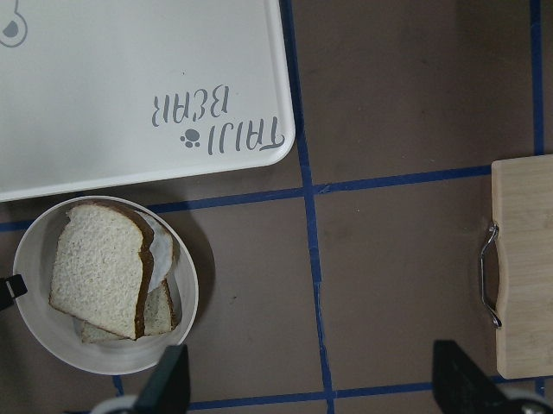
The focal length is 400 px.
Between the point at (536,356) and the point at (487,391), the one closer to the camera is the point at (487,391).
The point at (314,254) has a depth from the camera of 44 cm.
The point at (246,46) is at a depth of 40 cm.
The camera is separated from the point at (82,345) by 46 cm.
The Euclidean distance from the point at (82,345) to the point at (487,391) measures 46 cm.
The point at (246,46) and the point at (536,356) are 45 cm apart.
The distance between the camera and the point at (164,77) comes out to 41 cm.
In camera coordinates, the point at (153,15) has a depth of 40 cm.
